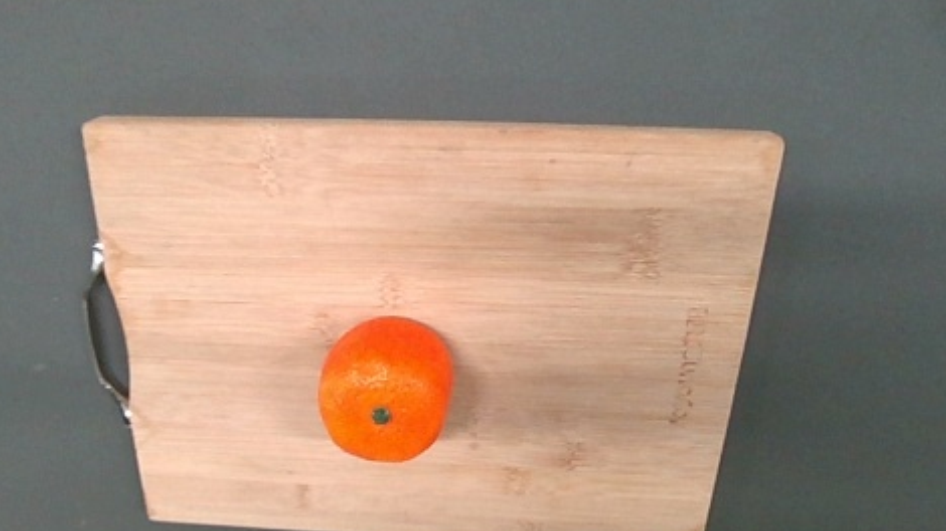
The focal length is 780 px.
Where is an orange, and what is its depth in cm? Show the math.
Position in the image: (389, 371)
Edge pixels: (370, 459), (398, 319)
Size in the image = sqrt((398 - 370)^2 + (459 - 319)^2) = 143 px
Actual size ≈ 7.1 cm
Depth = focal length * actual size / size in the image = 780 * 7.1 / 143 = 38.7 cm
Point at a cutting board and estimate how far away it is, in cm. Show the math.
Position in the image: (580, 260)
Edge pixels: (123, 322), (743, 342)
Size in the image = sqrt((743 - 123)^2 + (342 - 322)^2) = 620 px
Actual size ≈ 32.6 cm
Depth = focal length * actual size / size in the image = 780 * 32.6 / 620 = 41.0 cm
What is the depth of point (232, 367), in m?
0.43
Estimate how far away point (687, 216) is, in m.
0.37
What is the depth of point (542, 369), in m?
0.41
